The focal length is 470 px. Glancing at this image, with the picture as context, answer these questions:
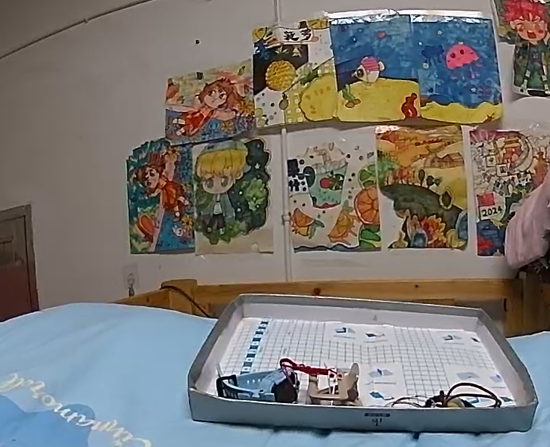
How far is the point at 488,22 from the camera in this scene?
1259 mm

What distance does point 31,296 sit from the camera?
1.66 meters

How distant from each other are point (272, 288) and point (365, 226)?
0.33 m

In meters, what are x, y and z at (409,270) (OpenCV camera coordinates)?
(0.388, 0.128, 1.306)

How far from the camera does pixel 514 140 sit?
1.24 meters

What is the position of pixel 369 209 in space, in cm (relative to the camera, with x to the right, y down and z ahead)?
(27.2, -4.6, 134.0)

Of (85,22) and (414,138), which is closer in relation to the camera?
(414,138)

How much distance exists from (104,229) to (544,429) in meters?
1.50

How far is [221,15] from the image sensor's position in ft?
4.85

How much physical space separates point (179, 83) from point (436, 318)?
1207 millimetres

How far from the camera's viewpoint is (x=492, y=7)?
49.48 inches

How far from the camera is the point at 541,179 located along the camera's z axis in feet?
3.98

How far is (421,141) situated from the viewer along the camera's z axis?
1.31 meters

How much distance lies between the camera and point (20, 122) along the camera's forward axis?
5.556ft

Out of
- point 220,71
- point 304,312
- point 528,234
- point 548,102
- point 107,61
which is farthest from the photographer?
point 107,61

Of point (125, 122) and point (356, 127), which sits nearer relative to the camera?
point (356, 127)

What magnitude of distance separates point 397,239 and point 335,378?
3.063 feet
